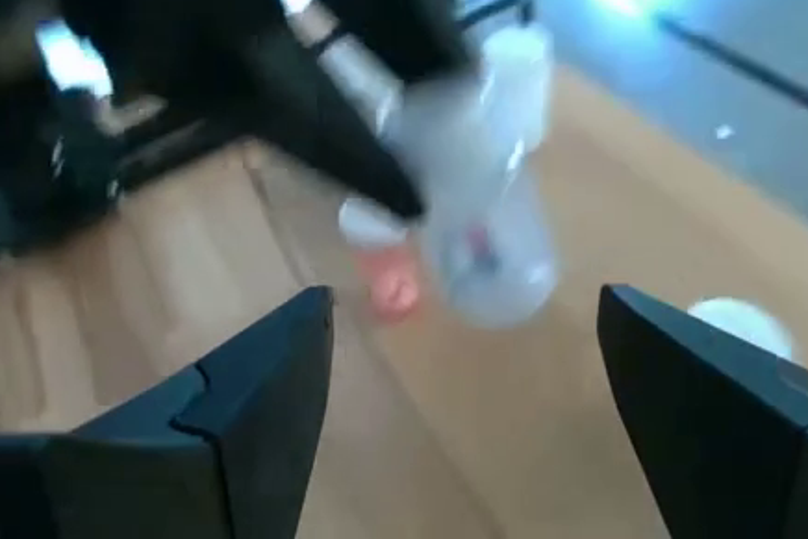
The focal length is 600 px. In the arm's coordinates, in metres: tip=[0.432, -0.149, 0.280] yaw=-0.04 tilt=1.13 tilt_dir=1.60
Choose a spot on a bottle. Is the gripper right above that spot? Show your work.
Bottle: pixel (486, 245)
Where the gripper would land: (504, 533)
Gap right in the image ≈ 0.003 m
Gap up in the image ≈ 0.042 m
Image right, in the arm's axes = (cos(yaw), sin(yaw)) = (cos(-0.04), sin(-0.04)) = (0.999, -0.040)
Image up, in the arm's axes = (-sin(yaw), cos(yaw)) = (0.040, 0.999)
Move = gap right × image right + gap up × image up = 0.003 × (0.999, -0.040) + 0.042 × (0.040, 0.999) = (0.005, 0.042) m
Goal = tip + move = (0.432, -0.149) + (0.005, 0.042) = (0.437, -0.107) m
Length of the move = √(0.005² + 0.042²) = 0.042 m
Lined up (within 0.02 m)? 0.042 ≥ 0.02, so no
